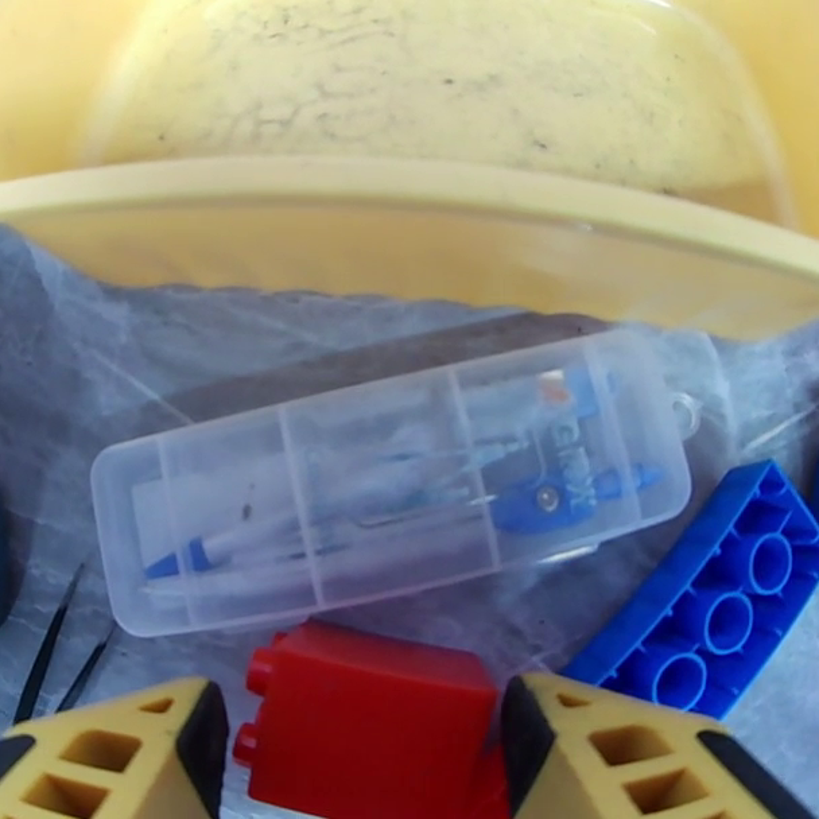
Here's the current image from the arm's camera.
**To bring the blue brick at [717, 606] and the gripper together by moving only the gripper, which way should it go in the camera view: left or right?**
Right

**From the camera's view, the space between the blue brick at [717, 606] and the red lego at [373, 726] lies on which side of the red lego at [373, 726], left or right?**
Right

